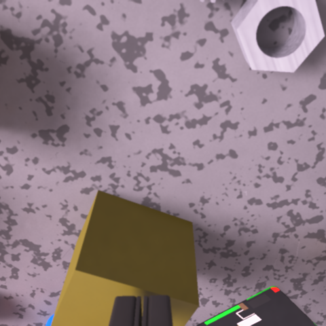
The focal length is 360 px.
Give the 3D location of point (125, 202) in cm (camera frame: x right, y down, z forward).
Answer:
(-1.8, 1.8, 17.1)

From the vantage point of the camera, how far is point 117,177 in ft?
0.545

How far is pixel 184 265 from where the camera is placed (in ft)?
0.498

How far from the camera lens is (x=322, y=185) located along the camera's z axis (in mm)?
167

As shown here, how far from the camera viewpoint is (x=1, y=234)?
0.607 feet

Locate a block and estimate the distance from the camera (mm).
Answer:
(128, 262), 141 mm

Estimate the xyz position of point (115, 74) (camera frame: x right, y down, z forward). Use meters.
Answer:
(-0.018, -0.034, 0.142)

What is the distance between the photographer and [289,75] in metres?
0.140

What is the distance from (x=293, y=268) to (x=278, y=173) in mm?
64

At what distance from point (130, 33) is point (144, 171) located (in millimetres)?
60

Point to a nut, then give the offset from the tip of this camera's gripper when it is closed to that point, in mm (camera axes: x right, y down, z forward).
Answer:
[288, 49], offset (51, -91, -2)

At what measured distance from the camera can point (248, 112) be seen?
0.149 meters

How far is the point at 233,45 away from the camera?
13.5 cm

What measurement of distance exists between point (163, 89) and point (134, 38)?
22 mm

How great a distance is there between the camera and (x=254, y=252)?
0.622 feet
